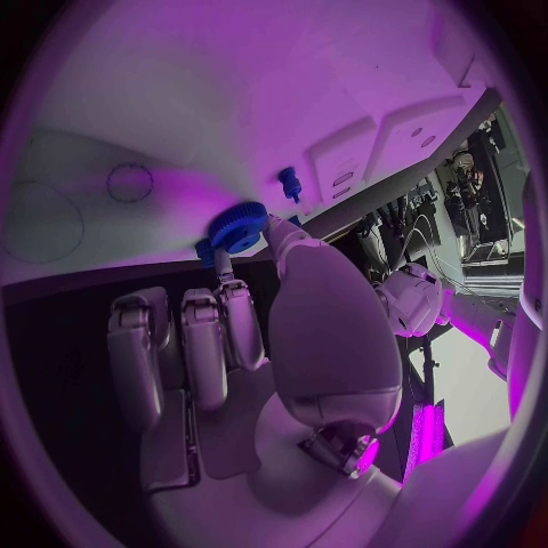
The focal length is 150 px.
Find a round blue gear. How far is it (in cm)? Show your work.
Location: (236, 228)
Endpoints: (212, 241), (266, 214)
Span in the image = √((266 - 212)² + (241 - 214)²) = 60 px
Physical span ≈ 5.3 cm
Depth = focal length · physical span / span in the image = 150 · 5.3 / 60 = 13.2 cm
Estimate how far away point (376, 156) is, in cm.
11.2
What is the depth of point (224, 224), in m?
0.123
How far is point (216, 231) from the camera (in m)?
0.127
